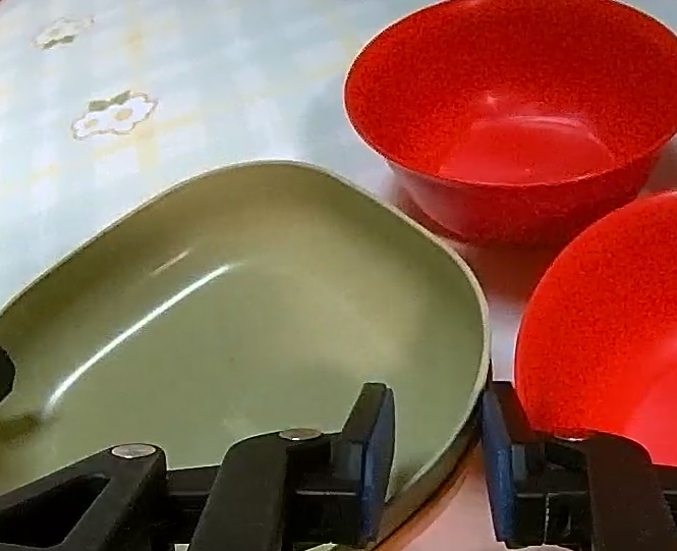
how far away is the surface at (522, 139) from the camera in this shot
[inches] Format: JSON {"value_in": 11.3}
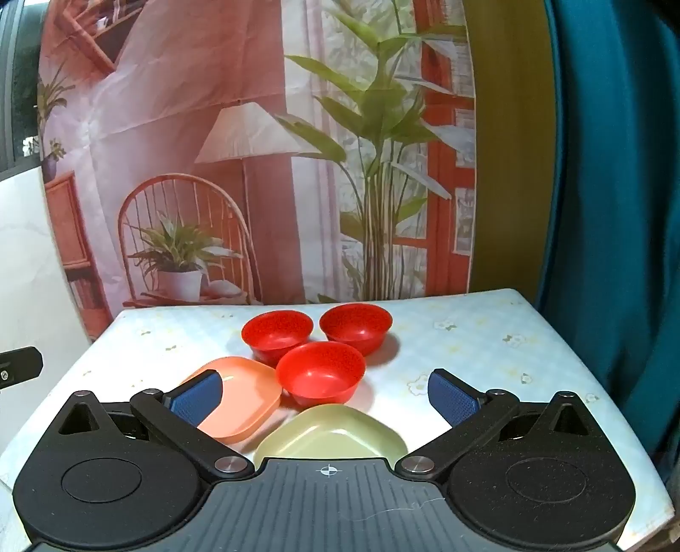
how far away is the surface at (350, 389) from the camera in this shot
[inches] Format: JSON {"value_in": 14.8}
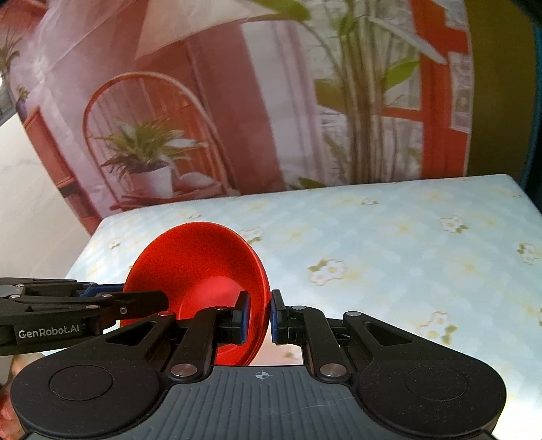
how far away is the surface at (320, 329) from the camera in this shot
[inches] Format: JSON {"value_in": 3.1}
